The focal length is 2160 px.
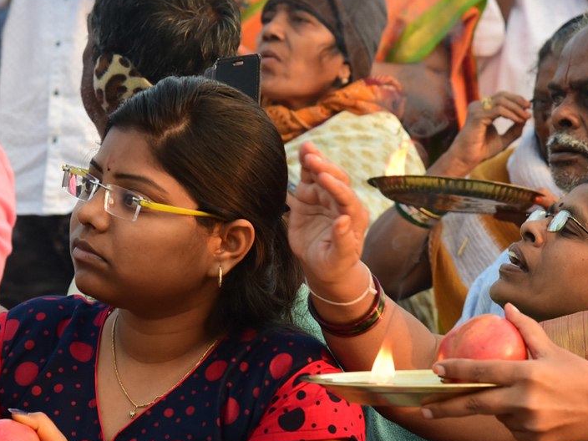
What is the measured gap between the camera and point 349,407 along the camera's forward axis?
348 centimetres

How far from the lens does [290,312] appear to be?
159 inches

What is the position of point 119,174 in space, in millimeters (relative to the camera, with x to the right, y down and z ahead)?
(-300, -78, 3710)

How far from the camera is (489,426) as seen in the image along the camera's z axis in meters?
3.64

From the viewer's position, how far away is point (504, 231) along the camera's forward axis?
6660 millimetres

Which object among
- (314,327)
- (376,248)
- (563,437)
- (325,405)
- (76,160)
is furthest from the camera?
(76,160)

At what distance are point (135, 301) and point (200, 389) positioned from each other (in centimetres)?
19

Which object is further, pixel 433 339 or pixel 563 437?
pixel 433 339

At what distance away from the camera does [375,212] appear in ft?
23.5

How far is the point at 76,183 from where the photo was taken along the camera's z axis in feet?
12.8

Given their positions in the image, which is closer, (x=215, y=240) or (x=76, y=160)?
(x=215, y=240)

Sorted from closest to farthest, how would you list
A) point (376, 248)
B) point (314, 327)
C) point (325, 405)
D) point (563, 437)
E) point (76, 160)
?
1. point (563, 437)
2. point (325, 405)
3. point (314, 327)
4. point (376, 248)
5. point (76, 160)

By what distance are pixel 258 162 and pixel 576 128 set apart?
2.43 metres

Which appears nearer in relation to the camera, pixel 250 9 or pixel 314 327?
pixel 314 327

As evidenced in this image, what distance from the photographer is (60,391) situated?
377 centimetres

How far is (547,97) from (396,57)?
5.11 feet

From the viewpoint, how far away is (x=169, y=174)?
372 cm

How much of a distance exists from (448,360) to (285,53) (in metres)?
4.86

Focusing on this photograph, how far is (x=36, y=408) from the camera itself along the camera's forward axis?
12.3 ft

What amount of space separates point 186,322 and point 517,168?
132 inches

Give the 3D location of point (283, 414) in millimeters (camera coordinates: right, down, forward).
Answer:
(-17, 309, 3437)

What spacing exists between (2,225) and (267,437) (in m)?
2.83

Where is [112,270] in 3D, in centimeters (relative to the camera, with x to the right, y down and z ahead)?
(-31, 8, 363)
